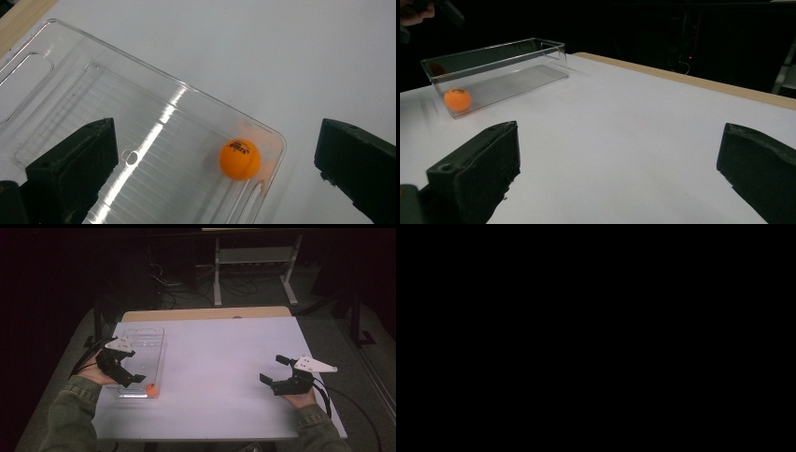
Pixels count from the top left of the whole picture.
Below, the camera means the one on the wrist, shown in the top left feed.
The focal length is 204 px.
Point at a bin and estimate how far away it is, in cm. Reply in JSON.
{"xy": [94, 93], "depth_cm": 26.7}
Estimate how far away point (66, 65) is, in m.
0.291
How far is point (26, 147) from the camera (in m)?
0.251
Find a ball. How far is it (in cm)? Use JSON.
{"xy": [240, 159], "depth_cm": 18.2}
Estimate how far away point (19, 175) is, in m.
0.240
